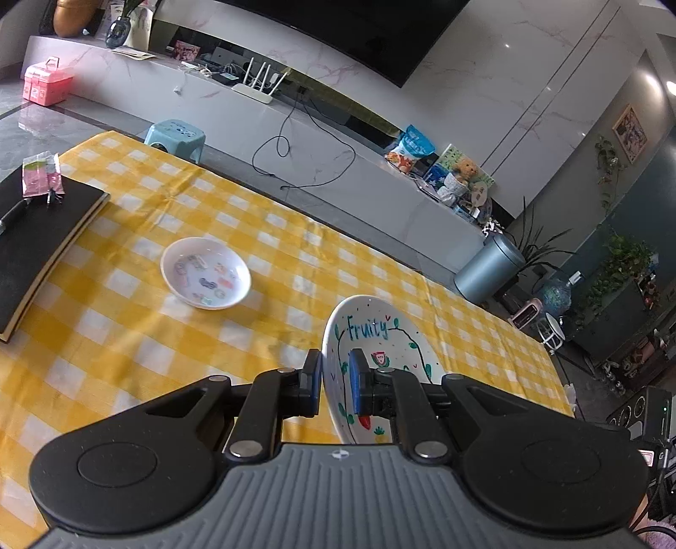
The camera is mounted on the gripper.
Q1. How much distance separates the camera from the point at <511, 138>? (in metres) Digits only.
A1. 1.54

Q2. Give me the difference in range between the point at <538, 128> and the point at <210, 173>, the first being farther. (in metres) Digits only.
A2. 1.02

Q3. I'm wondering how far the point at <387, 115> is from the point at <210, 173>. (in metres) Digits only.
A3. 1.34

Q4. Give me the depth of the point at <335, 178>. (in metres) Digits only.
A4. 1.47

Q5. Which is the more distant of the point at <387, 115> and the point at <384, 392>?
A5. point at <387, 115>

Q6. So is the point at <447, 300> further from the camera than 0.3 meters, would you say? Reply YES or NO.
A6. YES.

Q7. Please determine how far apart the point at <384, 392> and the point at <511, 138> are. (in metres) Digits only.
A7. 1.97

